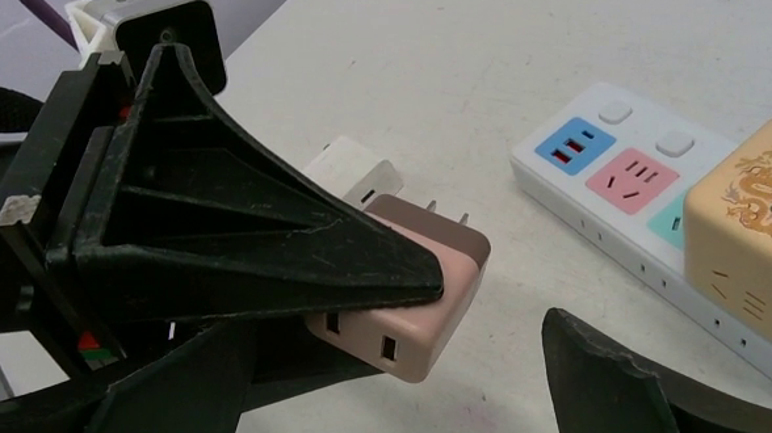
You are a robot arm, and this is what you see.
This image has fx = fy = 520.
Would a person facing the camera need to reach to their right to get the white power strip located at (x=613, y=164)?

No.

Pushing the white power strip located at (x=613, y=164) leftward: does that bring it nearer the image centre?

Yes.

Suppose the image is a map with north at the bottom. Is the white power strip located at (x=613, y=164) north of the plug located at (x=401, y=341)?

No.

